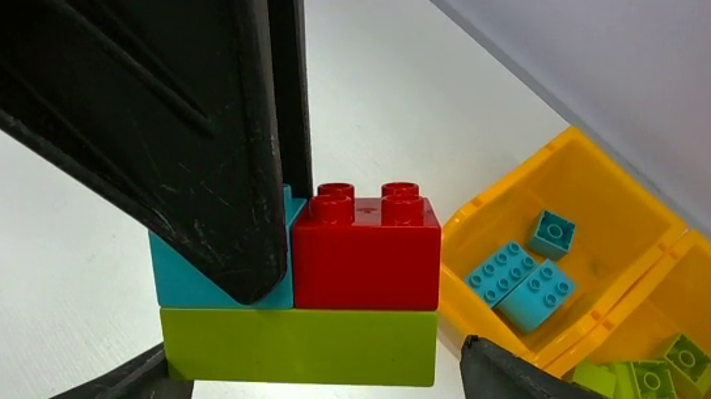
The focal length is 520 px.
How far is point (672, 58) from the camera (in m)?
0.453
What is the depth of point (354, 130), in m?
0.484
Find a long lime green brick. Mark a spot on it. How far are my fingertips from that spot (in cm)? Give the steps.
Where the fingertips would meet: at (325, 347), depth: about 14.9 cm
Long lime green brick: at (229, 343), depth: about 11.9 cm
Forward = object depth - fingertip depth = 11.9 - 14.9 = -3.0 cm
Right of the fingertips: about -2.2 cm
Down from the fingertips: about -0.5 cm
Straight-line distance = sqrt(forward^2 + right^2 + down^2) = sqrt((-3.0)^2 + (-2.2)^2 + (-0.5)^2) = 3.8 cm
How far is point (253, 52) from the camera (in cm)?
8.5
